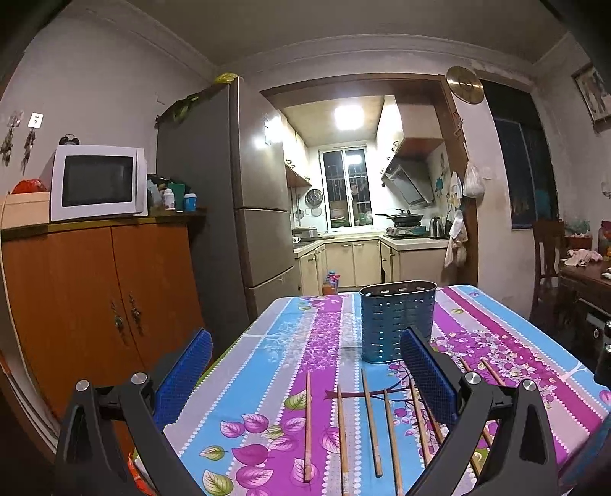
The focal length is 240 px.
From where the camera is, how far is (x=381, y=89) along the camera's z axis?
1.451 meters

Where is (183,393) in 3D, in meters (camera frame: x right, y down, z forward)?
(-0.051, 0.056, 0.077)

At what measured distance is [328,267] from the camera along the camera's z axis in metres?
3.413

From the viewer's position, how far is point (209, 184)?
1014 millimetres

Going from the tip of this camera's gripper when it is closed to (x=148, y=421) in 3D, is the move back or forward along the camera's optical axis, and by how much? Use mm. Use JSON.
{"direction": "back", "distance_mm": 85}

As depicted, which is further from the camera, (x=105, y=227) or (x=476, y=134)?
(x=476, y=134)

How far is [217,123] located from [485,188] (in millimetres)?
1780

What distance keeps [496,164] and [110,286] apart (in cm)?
231.8

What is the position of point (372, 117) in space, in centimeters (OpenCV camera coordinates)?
(87.4, -183.0, 252.4)

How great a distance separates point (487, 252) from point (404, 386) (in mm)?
1556

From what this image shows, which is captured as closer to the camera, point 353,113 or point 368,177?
point 353,113

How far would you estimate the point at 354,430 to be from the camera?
25.6 centimetres

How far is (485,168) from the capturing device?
124.8cm

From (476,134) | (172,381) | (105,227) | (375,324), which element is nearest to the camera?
(172,381)

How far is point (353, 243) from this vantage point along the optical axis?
3.308 m

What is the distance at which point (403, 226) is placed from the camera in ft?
7.645

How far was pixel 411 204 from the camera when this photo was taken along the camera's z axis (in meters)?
2.739

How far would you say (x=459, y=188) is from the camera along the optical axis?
54.41 inches

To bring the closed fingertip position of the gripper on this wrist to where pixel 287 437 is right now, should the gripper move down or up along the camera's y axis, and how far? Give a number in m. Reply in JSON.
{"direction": "down", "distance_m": 0.209}

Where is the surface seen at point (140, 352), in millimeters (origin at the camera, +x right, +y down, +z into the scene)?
(-579, 326, 632)

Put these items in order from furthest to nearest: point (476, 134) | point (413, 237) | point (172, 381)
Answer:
1. point (413, 237)
2. point (476, 134)
3. point (172, 381)

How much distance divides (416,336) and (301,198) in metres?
3.805

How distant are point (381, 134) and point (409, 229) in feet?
4.622

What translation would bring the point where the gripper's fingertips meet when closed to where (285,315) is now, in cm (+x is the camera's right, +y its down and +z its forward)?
(-6.0, 14.1, 59.9)

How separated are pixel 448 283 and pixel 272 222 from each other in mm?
1504

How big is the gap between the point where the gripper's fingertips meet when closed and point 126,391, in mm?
99

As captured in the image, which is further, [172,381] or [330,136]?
[330,136]
